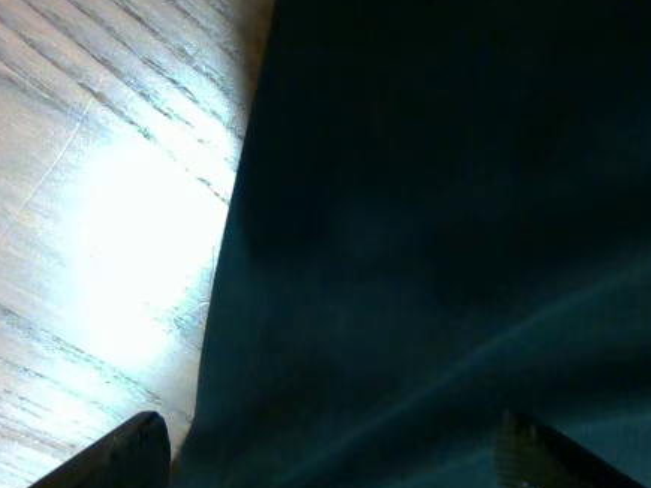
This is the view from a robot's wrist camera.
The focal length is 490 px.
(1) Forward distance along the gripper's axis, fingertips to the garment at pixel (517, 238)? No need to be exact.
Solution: It's 6 cm.
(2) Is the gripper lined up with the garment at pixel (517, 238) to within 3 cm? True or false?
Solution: False.
